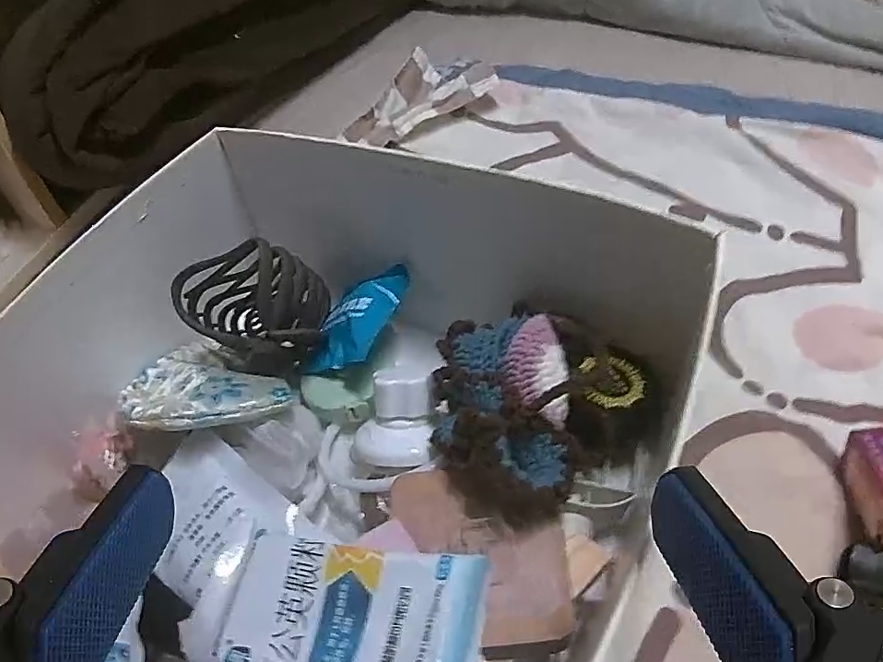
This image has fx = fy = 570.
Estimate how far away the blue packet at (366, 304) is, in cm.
28.7
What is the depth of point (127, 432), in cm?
23.1
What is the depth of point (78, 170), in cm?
40.6
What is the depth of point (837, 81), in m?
0.45
